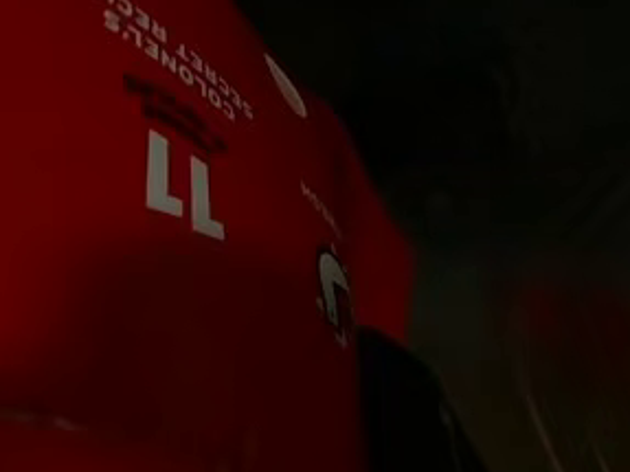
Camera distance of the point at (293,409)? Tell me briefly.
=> 7 centimetres, roughly.
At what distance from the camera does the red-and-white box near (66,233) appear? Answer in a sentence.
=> I'd say 6 centimetres.
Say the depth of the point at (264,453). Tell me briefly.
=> Estimated at 7 centimetres.
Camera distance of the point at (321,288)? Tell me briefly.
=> 9 centimetres or so.
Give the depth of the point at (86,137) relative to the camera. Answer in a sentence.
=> I'd say 7 centimetres.
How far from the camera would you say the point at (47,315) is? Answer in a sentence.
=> That's 6 centimetres.
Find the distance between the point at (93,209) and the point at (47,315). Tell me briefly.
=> About 1 centimetre apart.
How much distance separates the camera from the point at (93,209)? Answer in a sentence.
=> It's about 7 centimetres away.
